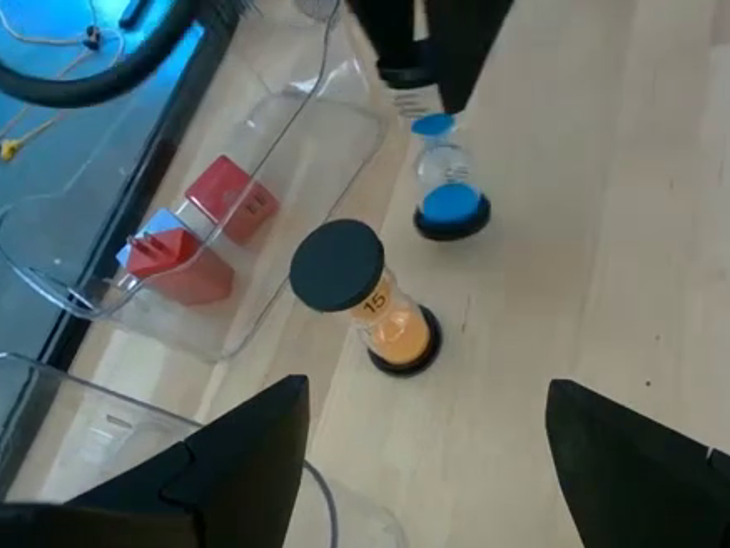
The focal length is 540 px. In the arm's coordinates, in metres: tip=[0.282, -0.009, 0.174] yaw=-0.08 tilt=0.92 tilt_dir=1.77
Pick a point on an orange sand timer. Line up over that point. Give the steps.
Orange sand timer: at (343, 281)
Going straight down, the gripper lands at: (529, 524)
Gap right in the image: about -0.058 m
Gap up in the image: about 0.093 m
Image right, in the arm's axes = (cos(yaw), sin(yaw)) = (cos(-0.08), sin(-0.08)) = (0.997, -0.080)
Image up, in the arm's axes = (-sin(yaw), cos(yaw)) = (0.080, 0.997)
Move = gap right * image right + gap up * image up = -0.058 * (0.997, -0.080) + 0.093 * (0.080, 0.997) = (-0.050, 0.097) m
Goal = tip + move = (0.282, -0.009) + (-0.050, 0.097) = (0.232, 0.088) m
Length of the move = sqrt((-0.050)^2 + 0.097^2) = 0.109 m
Already lined up (within 0.02 m)? 0.109 >= 0.02, so no
